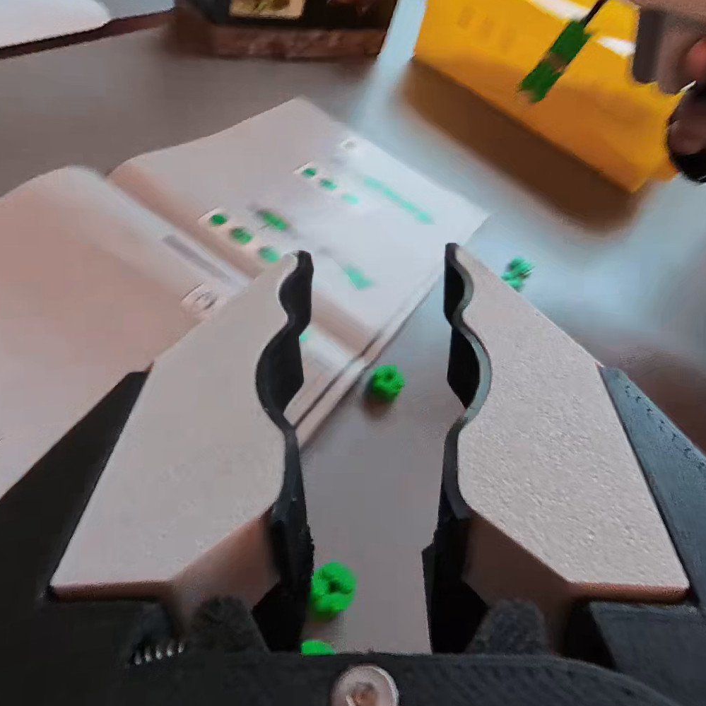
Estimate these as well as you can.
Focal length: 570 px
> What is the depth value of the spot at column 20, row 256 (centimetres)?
25.2 centimetres
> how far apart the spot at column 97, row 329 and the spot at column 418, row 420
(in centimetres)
14.9 centimetres
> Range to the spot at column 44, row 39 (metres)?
0.380 metres
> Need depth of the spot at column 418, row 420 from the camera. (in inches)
11.0 inches
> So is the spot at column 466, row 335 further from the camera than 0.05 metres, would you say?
yes
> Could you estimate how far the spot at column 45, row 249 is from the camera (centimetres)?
25.6 centimetres
